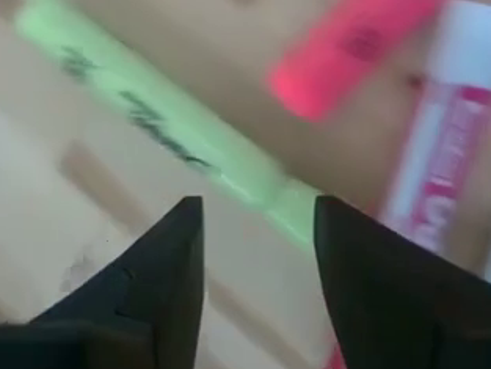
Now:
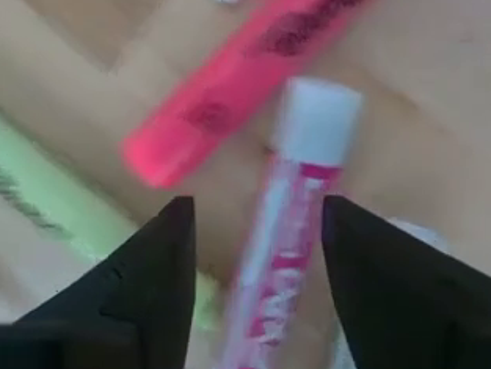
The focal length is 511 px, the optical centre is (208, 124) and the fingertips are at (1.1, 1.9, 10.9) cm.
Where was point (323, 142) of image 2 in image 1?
[485, 64]
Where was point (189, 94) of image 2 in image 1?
[341, 20]
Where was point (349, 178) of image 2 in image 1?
out of view
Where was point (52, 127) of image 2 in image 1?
[189, 68]
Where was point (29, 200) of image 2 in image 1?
[173, 134]
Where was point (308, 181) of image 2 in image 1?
[468, 105]
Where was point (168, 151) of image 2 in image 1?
[317, 79]
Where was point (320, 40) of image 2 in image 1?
out of view
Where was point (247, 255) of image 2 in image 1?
[397, 184]
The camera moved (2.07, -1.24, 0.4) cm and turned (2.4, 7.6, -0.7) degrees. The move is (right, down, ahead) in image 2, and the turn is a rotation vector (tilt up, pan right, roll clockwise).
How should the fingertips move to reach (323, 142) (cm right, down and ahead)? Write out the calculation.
Same point in image 1: (485, 64)
Lens distortion: small
With the camera's turn undone = (485, 64) rotated by (-2.4, -7.6, 0.7) degrees = (402, 91)
Shift in x = 402 - 323 = 79 px
Pixels from centre = 402 - 208 = 194 px
Depth = (focal length * move right - pixels from centre * move ahead) / shift = (511 * 2.07 - 194 * 0.4) / 79 = (1057.77 - 77.6) / 79 = 980.17 / 79 = 12.4 cm
Right of the camera = (x - centre x) * depth / focal length = (323 - 208) * 12.4 / 511 = 2.8 cm
Down from the camera = (y - centre y) * depth / focal length = (142 - 124) * 12.4 / 511 = 0.4 cm
From the fingertips = (right, down, depth) - fingertips = (2.8, 0.4, 12.4) - (1.1, 1.9, 10.9) = (1.7, -1.5, 1.5) cm
Between the fingers? no
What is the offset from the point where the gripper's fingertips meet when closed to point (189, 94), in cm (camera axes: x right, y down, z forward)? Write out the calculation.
Same point in image 1: (341, 20)
Lens distortion: small
With the camera's turn undone = (341, 20) rotated by (-2.4, -7.6, 0.7) degrees = (271, 46)
Shift in x = 271 - 189 = 82 px
Pixels from centre = 271 - 208 = 63 px
Depth = (focal length * move right - pixels from centre * move ahead) / shift = (511 * 2.07 - 63 * 0.4) / 82 = (1057.77 - 25.2) / 82 = 1032.57 / 82 = 12.6 cm
Right of the camera = (x - centre x) * depth / focal length = (189 - 208) * 12.6 / 511 = -0.5 cm
Down from the camera = (y - centre y) * depth / focal length = (94 - 124) * 12.6 / 511 = -0.7 cm
From the fingertips = (right, down, depth) - fingertips = (-0.5, -0.7, 12.6) - (1.1, 1.9, 10.9) = (-1.6, -2.6, 1.7) cm
Between the fingers? no
